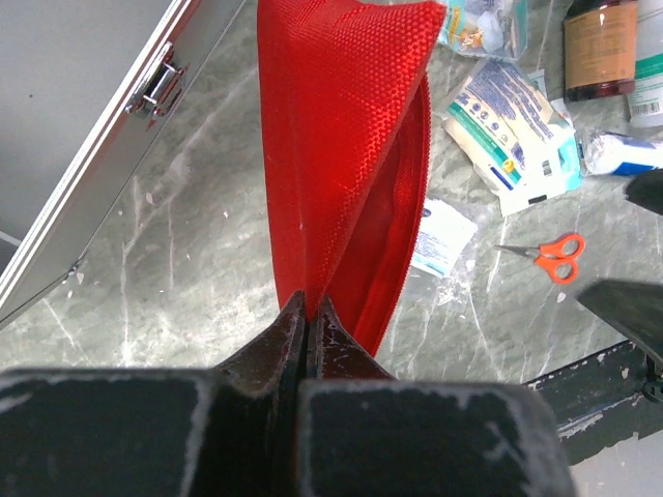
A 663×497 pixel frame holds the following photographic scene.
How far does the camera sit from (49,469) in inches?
1.19

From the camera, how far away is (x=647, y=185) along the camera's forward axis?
172 millimetres

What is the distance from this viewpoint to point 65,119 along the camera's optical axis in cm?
23.5

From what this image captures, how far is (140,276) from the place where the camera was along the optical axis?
0.27m

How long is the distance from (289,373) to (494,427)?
0.167 ft

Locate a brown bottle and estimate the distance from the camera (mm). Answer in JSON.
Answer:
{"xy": [599, 41], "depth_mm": 282}

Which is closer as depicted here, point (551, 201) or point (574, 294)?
point (551, 201)

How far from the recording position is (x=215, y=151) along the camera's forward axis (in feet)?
0.87

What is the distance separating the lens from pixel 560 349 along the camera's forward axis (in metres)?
0.38

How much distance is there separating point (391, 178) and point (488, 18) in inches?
8.08

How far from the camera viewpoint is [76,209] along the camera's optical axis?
167mm

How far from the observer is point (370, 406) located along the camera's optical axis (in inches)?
1.29

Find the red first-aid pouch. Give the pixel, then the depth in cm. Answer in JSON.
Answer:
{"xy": [347, 135], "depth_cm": 10.9}

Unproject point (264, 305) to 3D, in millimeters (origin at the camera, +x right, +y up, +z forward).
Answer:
(-48, -40, 296)

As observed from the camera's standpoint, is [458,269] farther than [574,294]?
No

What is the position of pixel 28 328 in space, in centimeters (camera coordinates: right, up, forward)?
(-19.4, -5.0, 25.7)

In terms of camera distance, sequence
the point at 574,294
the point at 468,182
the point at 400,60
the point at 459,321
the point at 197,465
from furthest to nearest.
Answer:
the point at 574,294
the point at 459,321
the point at 468,182
the point at 400,60
the point at 197,465

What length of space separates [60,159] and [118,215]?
0.146 feet

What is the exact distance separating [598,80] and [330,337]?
1.004ft
